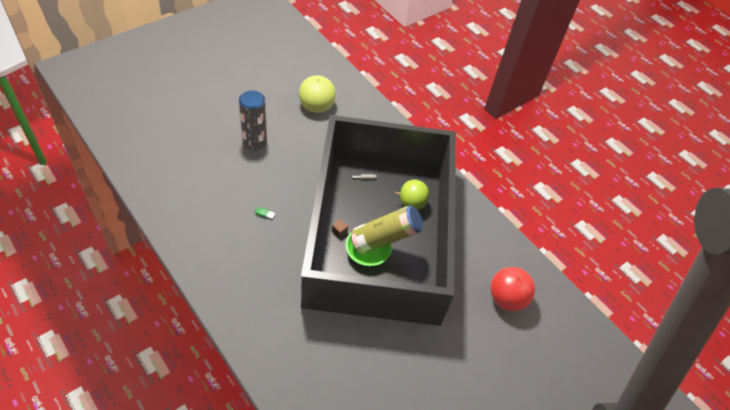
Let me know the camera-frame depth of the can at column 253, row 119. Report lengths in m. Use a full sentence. The camera is separated from the can at column 253, row 119 by 1.30 m.
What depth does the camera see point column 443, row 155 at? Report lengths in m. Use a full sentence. Looking through the camera, point column 443, row 155 is about 1.35 m away.
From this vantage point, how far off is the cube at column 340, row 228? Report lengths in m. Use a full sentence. In camera coordinates, the cube at column 340, row 228 has a depth of 1.25 m.
